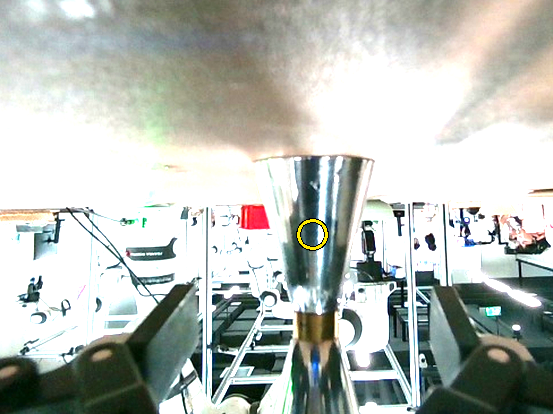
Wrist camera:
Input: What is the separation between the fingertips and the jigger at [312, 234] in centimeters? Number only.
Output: 4.5
